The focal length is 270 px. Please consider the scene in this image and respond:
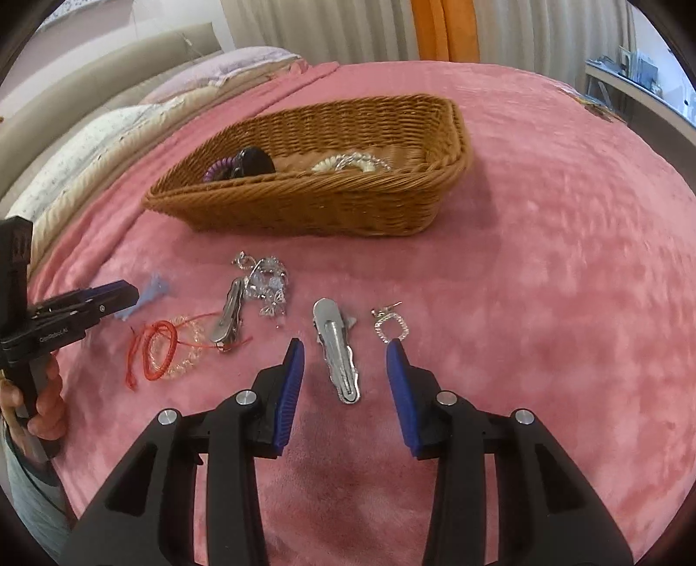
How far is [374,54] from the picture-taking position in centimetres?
134.4

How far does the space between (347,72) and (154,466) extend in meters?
1.135

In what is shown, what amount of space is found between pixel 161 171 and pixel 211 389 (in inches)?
19.36

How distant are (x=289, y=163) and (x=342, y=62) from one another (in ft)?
6.082

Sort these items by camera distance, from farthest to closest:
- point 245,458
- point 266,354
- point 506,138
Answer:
point 506,138
point 266,354
point 245,458

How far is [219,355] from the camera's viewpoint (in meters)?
0.145

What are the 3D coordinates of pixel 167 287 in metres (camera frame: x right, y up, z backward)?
(-0.159, -0.004, -0.199)

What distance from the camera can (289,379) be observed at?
0.301ft

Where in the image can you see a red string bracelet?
(159,348)

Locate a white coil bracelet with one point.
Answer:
(348, 163)

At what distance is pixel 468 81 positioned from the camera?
0.513 metres

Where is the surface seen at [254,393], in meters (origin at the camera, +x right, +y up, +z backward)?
(-0.030, -0.036, -0.078)

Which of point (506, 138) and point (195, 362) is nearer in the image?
point (195, 362)

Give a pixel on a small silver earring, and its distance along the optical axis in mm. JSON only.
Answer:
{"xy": [392, 327], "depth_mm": 139}

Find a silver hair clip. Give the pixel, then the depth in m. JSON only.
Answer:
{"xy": [337, 353], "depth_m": 0.129}

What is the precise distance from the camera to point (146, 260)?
0.234 metres

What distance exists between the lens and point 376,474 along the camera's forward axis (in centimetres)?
9.3

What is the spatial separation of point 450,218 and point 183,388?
8.37 inches

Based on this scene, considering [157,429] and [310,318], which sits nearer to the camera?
[157,429]

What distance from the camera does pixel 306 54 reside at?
4.687 feet

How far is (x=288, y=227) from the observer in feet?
0.655

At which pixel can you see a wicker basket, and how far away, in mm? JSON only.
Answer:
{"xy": [313, 209], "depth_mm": 167}
